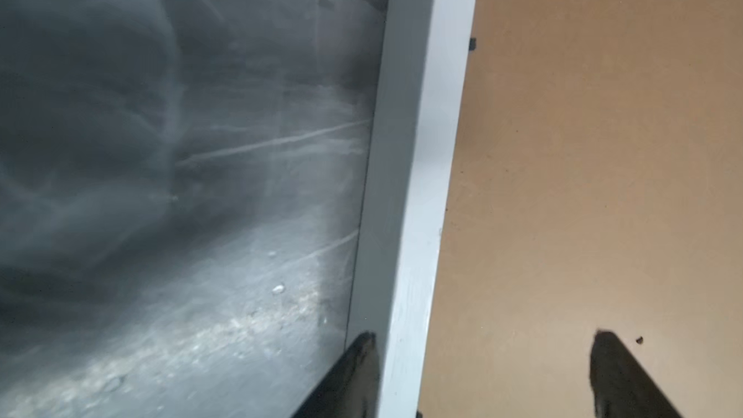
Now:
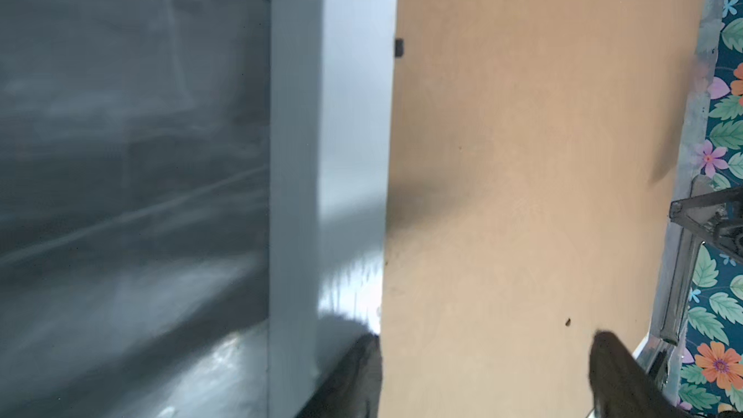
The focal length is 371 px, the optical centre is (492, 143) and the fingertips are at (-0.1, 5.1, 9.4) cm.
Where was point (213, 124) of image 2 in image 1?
[331, 86]
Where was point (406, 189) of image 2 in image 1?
[468, 151]
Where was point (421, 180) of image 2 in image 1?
[480, 147]
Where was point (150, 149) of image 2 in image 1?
[294, 97]
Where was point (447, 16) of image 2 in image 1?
[510, 29]
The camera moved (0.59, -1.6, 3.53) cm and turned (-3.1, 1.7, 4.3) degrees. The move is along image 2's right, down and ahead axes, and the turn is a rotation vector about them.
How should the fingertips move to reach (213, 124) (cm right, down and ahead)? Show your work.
In image 1: (331, 86)
Lens distortion: small
With the camera's turn undone = (331, 86) rotated by (3.1, -1.7, -4.3) degrees = (312, 77)
Disparity in x = 312 - 213 = 99 px
Pixels from centre = 312 - 492 = -180 px
Depth = (focal length * move right - pixels from centre * move ahead) / disparity = (371 * 0.59 - (-180) * 3.53) / 99 = (218.89 - (-635.4)) / 99 = 854.29 / 99 = 8.6 cm
Right of the camera = (x - centre x) * depth / focal length = (213 - 492) * 8.6 / 371 = -6.5 cm
Down from the camera = (y - centre y) * depth / focal length = (124 - 143) * 8.6 / 371 = -0.4 cm
From the fingertips = (right, down, depth) - fingertips = (-6.5, -0.4, 8.6) - (-0.1, 5.1, 9.4) = (-6.4, -5.5, -0.8) cm
Between the fingers? no
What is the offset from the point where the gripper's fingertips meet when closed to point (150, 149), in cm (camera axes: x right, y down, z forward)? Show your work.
In image 1: (294, 97)
Lens distortion: small
With the camera's turn undone = (294, 97) rotated by (3.1, -1.7, -4.3) degrees = (274, 91)
Disparity in x = 274 - 150 = 124 px
Pixels from centre = 274 - 492 = -218 px
Depth = (focal length * move right - pixels from centre * move ahead) / disparity = (371 * 0.59 - (-218) * 3.53) / 124 = (218.89 - (-769.54)) / 124 = 988.43 / 124 = 8.0 cm
Right of the camera = (x - centre x) * depth / focal length = (150 - 492) * 8.0 / 371 = -7.4 cm
Down from the camera = (y - centre y) * depth / focal length = (149 - 143) * 8.0 / 371 = 0.1 cm
From the fingertips = (right, down, depth) - fingertips = (-7.4, 0.1, 8.0) - (-0.1, 5.1, 9.4) = (-7.3, -5.0, -1.4) cm
Between the fingers? no
